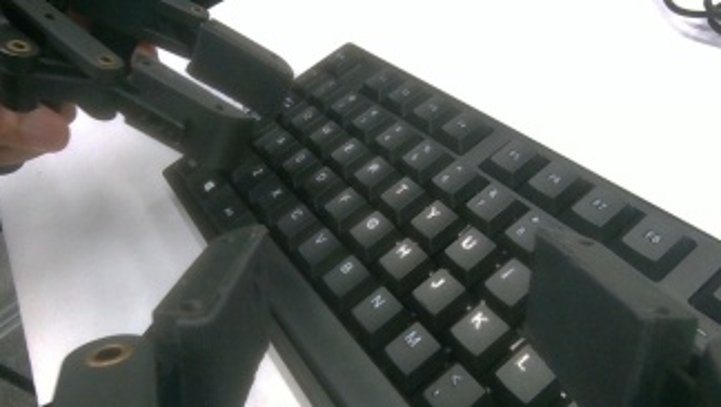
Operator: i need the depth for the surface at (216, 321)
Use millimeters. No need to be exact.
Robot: Approx. 68 mm
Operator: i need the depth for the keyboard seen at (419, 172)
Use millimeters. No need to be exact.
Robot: Approx. 196 mm
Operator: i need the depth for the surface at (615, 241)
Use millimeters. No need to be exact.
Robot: Approx. 157 mm
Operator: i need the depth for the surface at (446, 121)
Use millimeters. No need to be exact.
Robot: Approx. 216 mm
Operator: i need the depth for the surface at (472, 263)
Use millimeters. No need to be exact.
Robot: Approx. 162 mm
